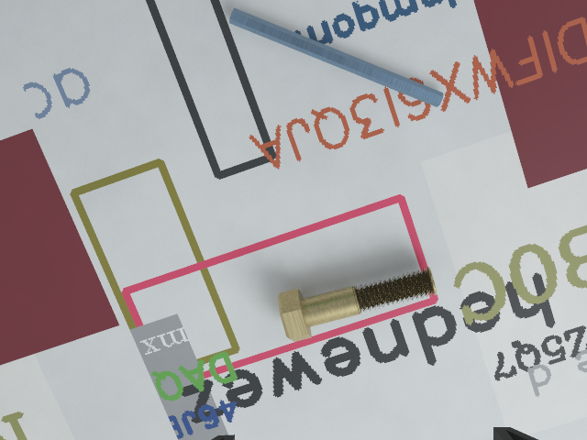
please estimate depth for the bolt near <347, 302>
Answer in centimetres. It's roughly 28.2 cm from the lens.
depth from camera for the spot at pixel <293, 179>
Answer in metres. The camera is 0.286 m from the spot at pixel <293, 179>.
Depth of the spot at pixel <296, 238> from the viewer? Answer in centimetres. Maybe 29.2 cm.
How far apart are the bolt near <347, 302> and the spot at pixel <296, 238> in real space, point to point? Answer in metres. 0.033 m or so.
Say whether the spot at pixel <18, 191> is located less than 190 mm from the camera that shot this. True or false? False.
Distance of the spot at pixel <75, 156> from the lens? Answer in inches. I'd say 11.3 in.
